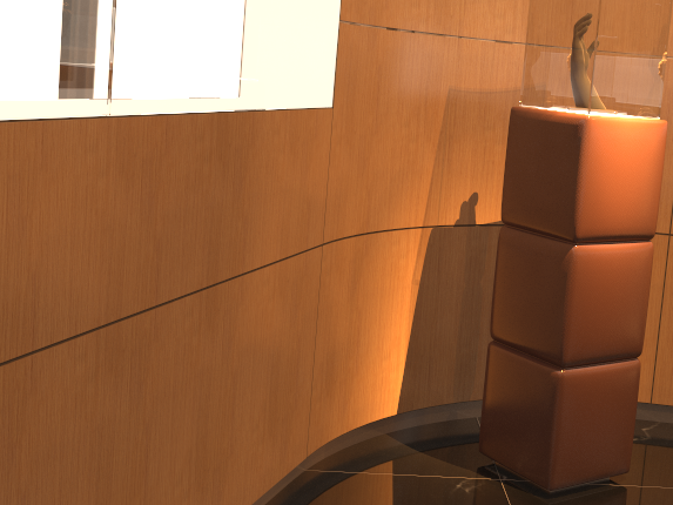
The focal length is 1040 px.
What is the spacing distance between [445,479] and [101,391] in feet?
6.34

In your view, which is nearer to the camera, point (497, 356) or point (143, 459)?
point (143, 459)

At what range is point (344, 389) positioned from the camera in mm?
4304

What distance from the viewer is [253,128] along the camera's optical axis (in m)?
3.24

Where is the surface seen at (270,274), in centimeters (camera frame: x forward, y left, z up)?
(352, 22, -7)

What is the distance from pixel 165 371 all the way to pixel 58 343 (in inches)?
20.4

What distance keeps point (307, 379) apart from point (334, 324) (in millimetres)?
272

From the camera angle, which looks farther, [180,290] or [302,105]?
[302,105]

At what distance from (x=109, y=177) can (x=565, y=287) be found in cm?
199

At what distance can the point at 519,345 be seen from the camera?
4.17m

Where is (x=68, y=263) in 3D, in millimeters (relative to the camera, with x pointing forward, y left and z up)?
(2455, 608, -23)

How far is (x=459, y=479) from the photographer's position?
4223 mm

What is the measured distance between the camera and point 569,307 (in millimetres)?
3927

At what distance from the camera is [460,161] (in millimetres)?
4570

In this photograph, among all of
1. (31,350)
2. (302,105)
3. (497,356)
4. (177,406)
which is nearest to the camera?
(31,350)

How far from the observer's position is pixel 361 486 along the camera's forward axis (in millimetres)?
4104

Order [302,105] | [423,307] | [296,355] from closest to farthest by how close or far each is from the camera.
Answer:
[302,105], [296,355], [423,307]

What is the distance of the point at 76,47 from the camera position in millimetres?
2364

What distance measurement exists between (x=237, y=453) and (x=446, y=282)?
152 centimetres

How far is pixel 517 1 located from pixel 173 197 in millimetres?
2316

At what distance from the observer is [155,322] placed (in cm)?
286

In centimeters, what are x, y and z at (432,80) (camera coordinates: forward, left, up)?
(439, -41, 73)

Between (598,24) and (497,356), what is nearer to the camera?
(598,24)
